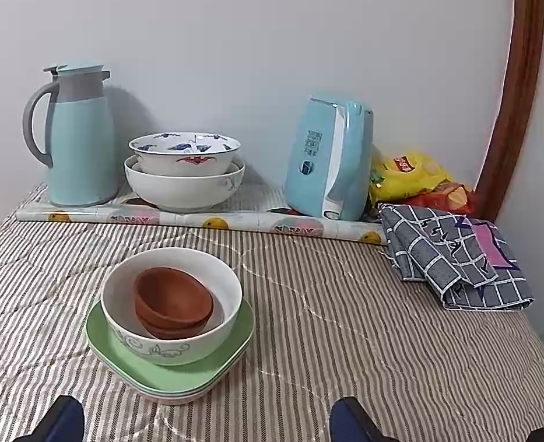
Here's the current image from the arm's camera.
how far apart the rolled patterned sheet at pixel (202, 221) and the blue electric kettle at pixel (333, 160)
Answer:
22.2 cm
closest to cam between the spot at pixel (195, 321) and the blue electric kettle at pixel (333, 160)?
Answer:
the spot at pixel (195, 321)
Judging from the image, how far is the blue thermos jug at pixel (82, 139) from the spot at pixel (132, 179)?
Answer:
10.9 cm
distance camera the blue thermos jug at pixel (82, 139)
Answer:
49.9 cm
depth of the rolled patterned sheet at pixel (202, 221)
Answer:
52.1 cm
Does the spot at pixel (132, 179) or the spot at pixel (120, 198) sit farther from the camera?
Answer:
the spot at pixel (120, 198)
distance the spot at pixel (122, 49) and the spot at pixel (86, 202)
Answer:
29.0 cm
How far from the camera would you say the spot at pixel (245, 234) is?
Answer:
53.1 cm
